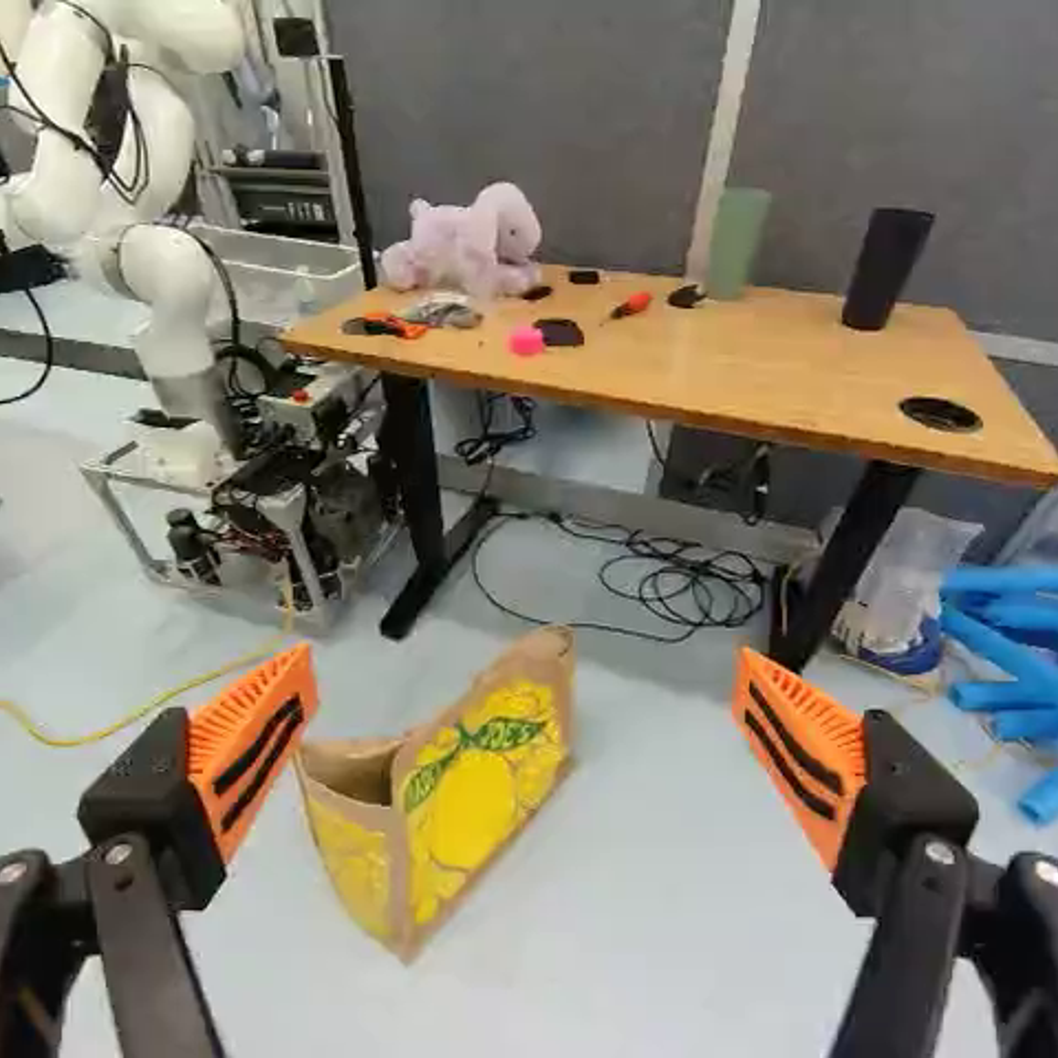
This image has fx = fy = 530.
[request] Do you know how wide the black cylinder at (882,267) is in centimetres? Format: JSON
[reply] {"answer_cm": 7.9}
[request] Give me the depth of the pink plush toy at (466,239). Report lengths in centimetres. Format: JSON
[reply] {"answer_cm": 91.2}
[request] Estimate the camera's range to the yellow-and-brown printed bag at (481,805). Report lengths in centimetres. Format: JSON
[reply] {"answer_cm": 87.3}
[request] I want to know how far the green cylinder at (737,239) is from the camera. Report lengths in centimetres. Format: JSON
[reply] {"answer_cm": 91.8}
